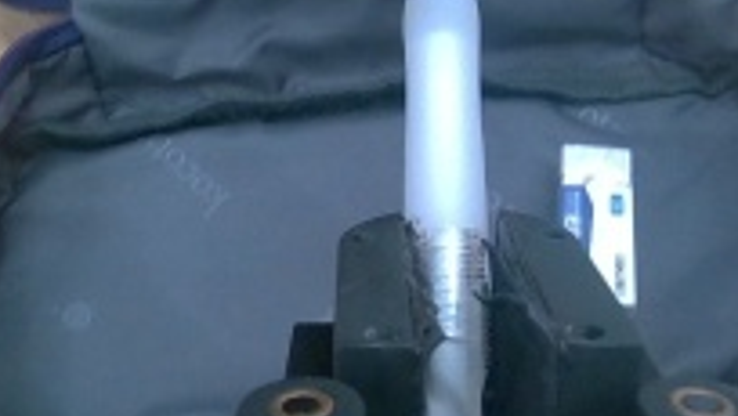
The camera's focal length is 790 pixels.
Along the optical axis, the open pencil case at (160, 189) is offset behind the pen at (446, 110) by 0.101 m.
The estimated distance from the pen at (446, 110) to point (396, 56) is 0.119 m.
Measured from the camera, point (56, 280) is 0.190 m away.
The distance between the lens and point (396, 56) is 0.217 m.
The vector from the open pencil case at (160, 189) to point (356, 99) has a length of 0.056 m.
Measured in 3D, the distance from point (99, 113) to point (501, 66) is 0.109 m.
